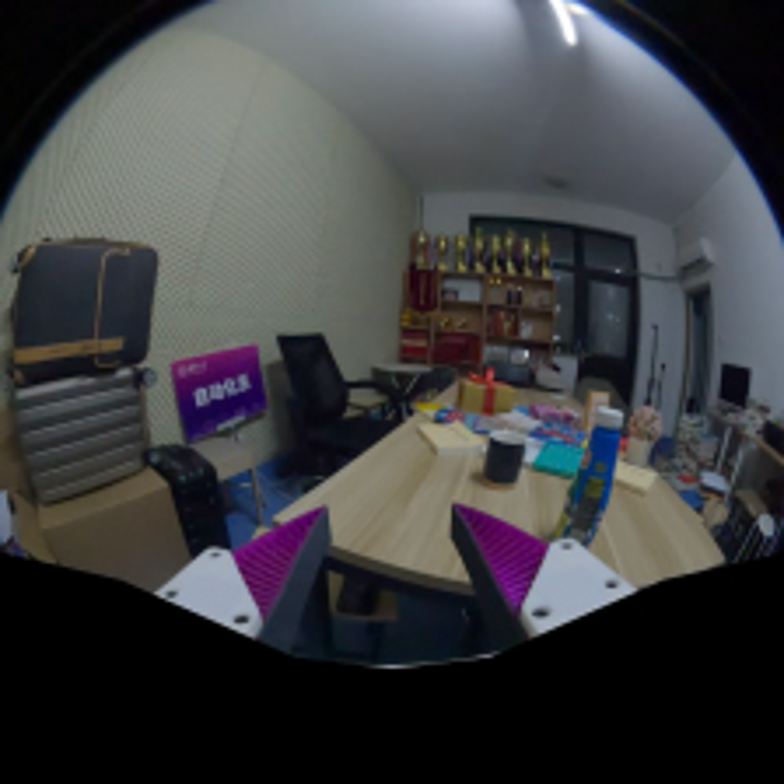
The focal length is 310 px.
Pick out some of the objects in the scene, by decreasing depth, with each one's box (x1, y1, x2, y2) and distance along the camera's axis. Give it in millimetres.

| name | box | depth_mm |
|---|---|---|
| gold trophy | [413, 231, 430, 270] | 3519 |
| black office chair | [486, 360, 536, 388] | 2689 |
| black office chair | [276, 332, 402, 476] | 1607 |
| purple sign board | [172, 346, 266, 441] | 1451 |
| gold gift box | [458, 378, 514, 413] | 1128 |
| black suitcase | [144, 444, 231, 556] | 904 |
| teal notebook | [532, 444, 584, 480] | 684 |
| black mug | [483, 430, 525, 486] | 567 |
| blue bottle | [553, 406, 623, 546] | 333 |

